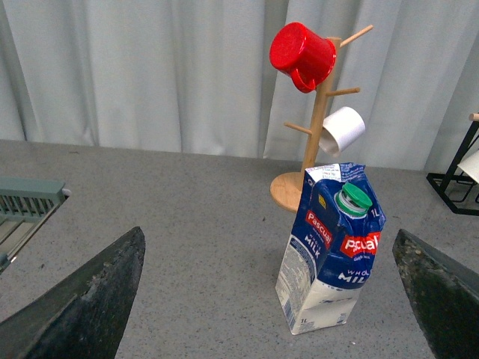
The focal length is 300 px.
Operator: Is the red cup to the gripper's left or to its right?
A) left
B) right
Robot: B) right
Operator: After going 0.5 m forward, am I still short of the red cup?
A) No
B) Yes
Robot: A) No
